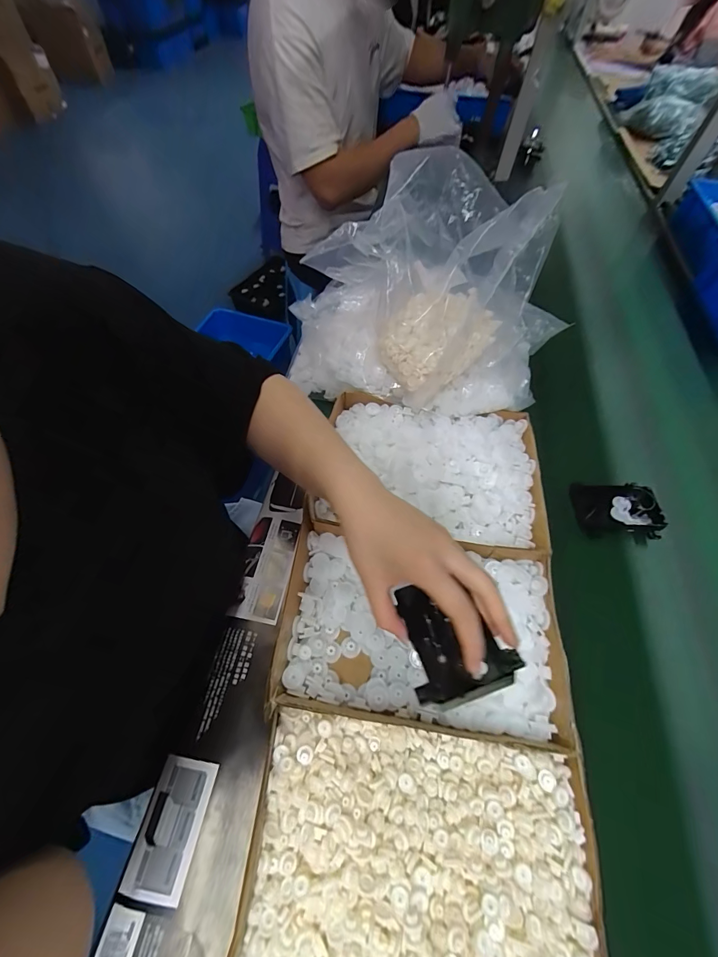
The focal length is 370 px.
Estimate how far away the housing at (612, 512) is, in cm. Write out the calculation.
Edges: (573, 511), (662, 511)
True size ≈ 12.0 cm
Size in pixels = 662 − 573 = 89 px
Distance from the camera = focal length × true size ÷ size in pixels = 370 × 12.0 ÷ 89 = 49.9 cm
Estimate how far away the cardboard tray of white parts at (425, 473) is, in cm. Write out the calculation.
Edges: (344, 439), (535, 461)
True size ≈ 25.0 cm
Size in pixels = √((535 − 344)² + (461 − 439)²) = 192 px
Distance from the camera = focal length × true size ÷ size in pixels = 370 × 25.0 ÷ 192 = 48.2 cm
